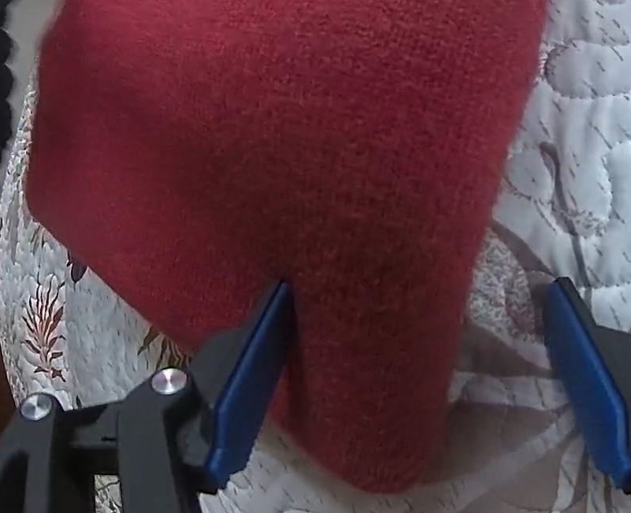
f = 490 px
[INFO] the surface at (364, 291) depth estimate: 11.5 cm
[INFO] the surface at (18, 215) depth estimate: 49.7 cm
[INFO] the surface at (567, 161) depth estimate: 11.9 cm
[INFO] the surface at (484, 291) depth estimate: 13.5 cm
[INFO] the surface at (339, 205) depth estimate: 11.3 cm
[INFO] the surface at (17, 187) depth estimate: 51.8 cm
